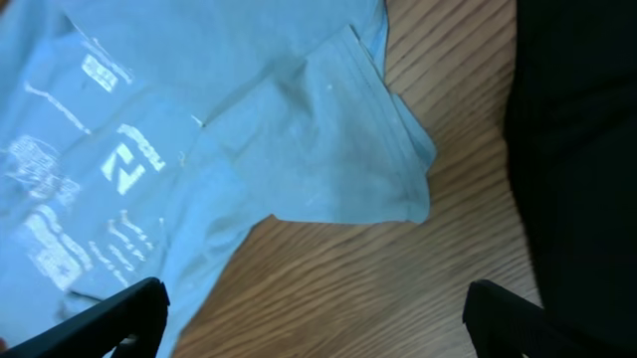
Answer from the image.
The black garment located at 571,110 is the target. How far do I shift sideways and vertically to align? Round it.
=> The move is 0.16 metres to the right and 0.03 metres up.
How far must the end effector travel sideways and vertically to aim directly at the blue fabric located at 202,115? Round it.
=> 0.10 metres to the left and 0.00 metres up.
how much further does the gripper need to advance to be level with the blue fabric
Round it.
=> Approx. 0.21 metres.
Question for the scene: gripper goes 0.09 metres ahead in its facing direction — is the black garment located at 571,110 still beyond it?
=> yes
